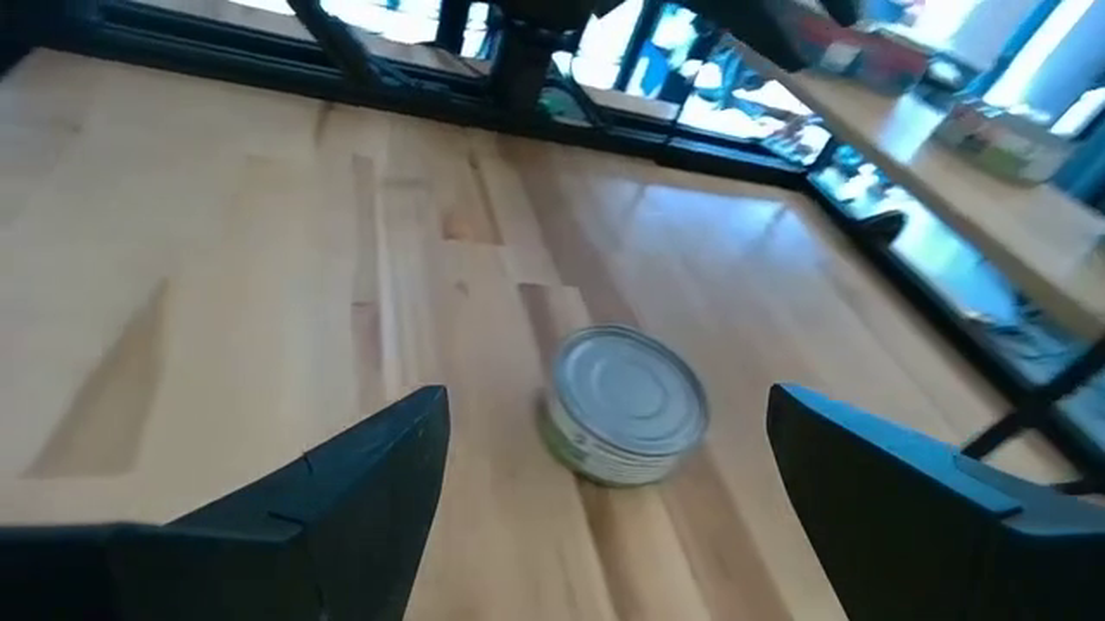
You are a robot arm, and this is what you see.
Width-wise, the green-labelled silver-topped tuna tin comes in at 7.9 centimeters.
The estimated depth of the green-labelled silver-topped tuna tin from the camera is 27.1 centimeters.
